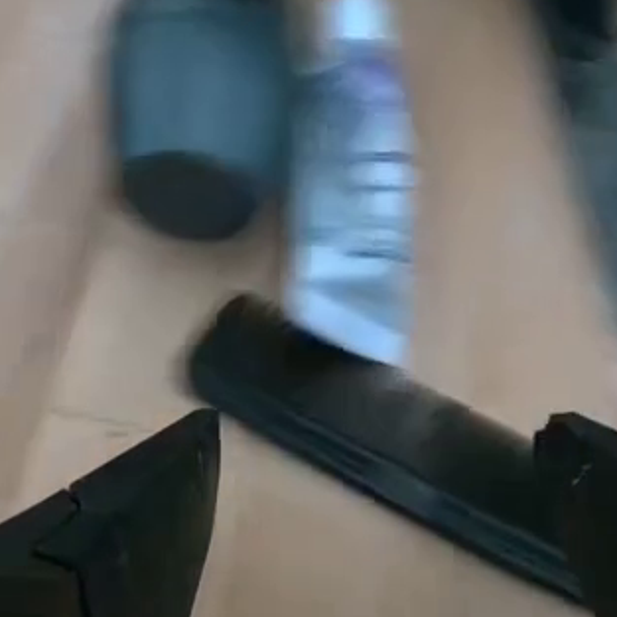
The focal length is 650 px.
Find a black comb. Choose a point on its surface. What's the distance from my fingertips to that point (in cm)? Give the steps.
Where the fingertips would meet: at (376, 436), depth ≈ 10.9 cm
Black comb: at (371, 430), depth ≈ 14.7 cm
Ahead = object depth − fingertip depth = 14.7 − 10.9 = 3.8 cm
Right of the fingertips ≈ 0.3 cm
Down from the fingertips ≈ 0.5 cm
Straight-line distance = √(ahead² + right² + down²) = √(3.8² + 0.3² + 0.5²) = 3.8 cm
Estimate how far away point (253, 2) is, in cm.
14.7
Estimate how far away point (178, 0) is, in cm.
13.9
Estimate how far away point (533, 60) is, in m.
0.196
